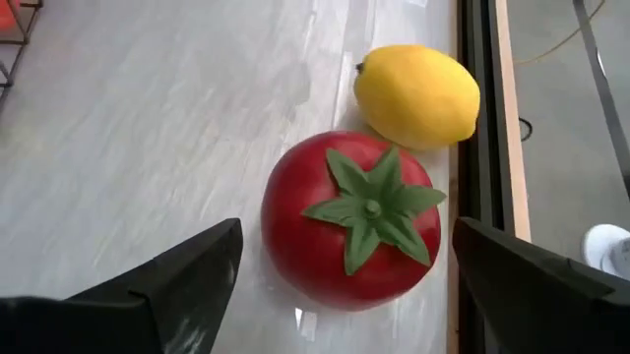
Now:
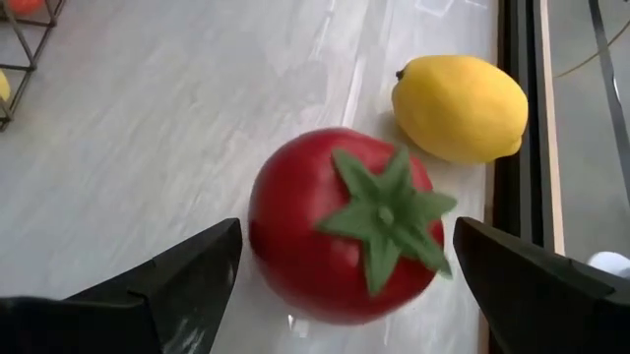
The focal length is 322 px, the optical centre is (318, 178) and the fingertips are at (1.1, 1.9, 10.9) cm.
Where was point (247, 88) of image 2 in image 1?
[230, 90]
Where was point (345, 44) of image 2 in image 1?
[327, 43]
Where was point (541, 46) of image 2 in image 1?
[497, 38]
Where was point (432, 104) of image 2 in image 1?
[389, 95]
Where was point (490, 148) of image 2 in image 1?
[447, 136]
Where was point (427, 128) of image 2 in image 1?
[386, 117]
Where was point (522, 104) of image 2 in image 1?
[473, 91]
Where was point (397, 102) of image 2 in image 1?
[358, 94]
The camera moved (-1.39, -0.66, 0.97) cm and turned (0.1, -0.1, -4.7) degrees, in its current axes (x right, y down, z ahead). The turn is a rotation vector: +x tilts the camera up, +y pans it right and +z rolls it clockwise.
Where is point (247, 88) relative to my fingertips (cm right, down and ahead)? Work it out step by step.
Match in image 1: (230, 90)
Lens distortion: small
Corrected for the turn = (230, 90) rotated by (-0.1, 0.1, 4.7) degrees = (238, 84)
Shift in x = 238 - 247 = -9 px, too small to triangulate
Depth ~ 17.9 cm
Right of the camera = (x - centre x) * depth / focal length = (247 - 318) * 17.9 / 322 = -3.9 cm
Down from the camera = (y - centre y) * depth / focal length = (88 - 178) * 17.9 / 322 = -5.0 cm
From the fingertips = (right, down, depth) - fingertips = (-3.9, -5.0, 17.9) - (1.1, 1.9, 10.9) = (-5.0, -6.9, 7.0) cm
Would the fingertips close on that exact spot? no
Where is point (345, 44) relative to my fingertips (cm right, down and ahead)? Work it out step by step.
Match in image 1: (327, 43)
Lens distortion: small
Corrected for the turn = (327, 43) rotated by (-0.1, 0.1, 4.7) degrees = (339, 45)
Shift in x = 339 - 345 = -6 px, too small to triangulate
Depth ~ 20.7 cm
Right of the camera = (x - centre x) * depth / focal length = (345 - 318) * 20.7 / 322 = 1.7 cm
Down from the camera = (y - centre y) * depth / focal length = (44 - 178) * 20.7 / 322 = -8.6 cm
From the fingertips = (right, down, depth) - fingertips = (1.7, -8.6, 20.7) - (1.1, 1.9, 10.9) = (0.6, -10.5, 9.8) cm
Would the fingertips close on that exact spot? no
